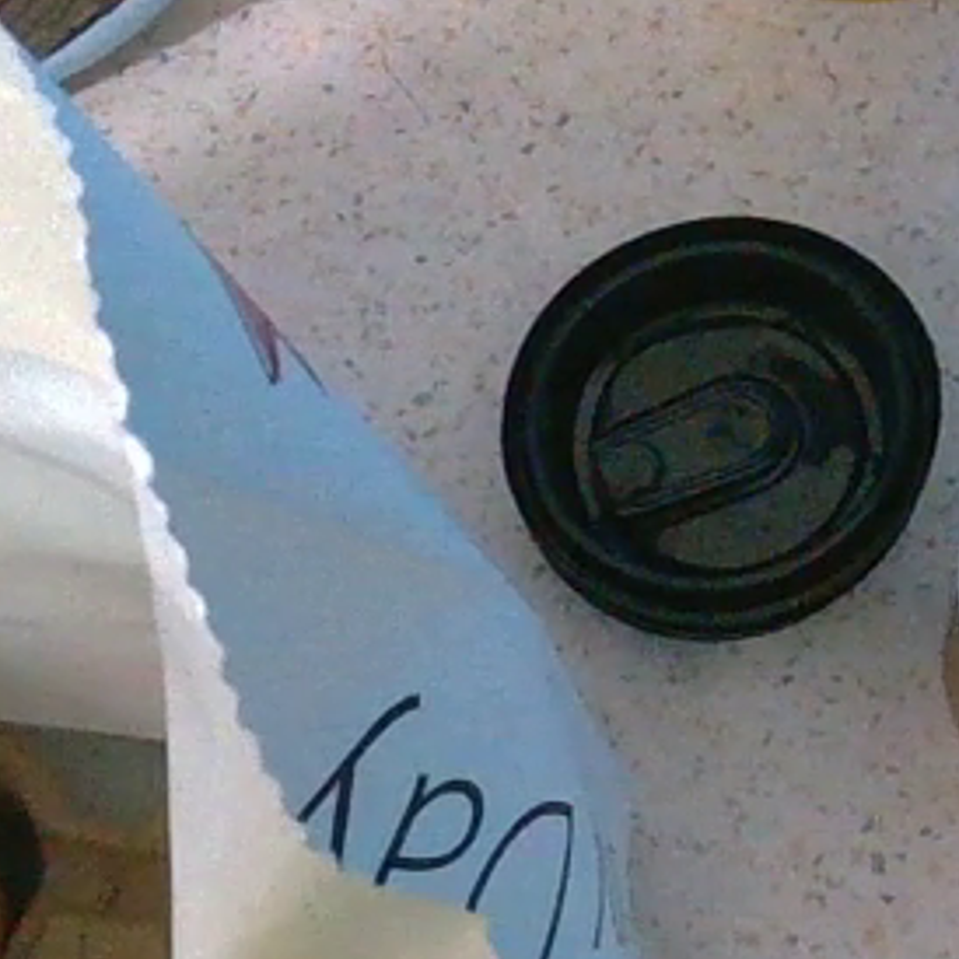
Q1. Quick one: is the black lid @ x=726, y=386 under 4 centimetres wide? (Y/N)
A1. N

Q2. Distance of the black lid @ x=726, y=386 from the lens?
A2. 30.7 centimetres

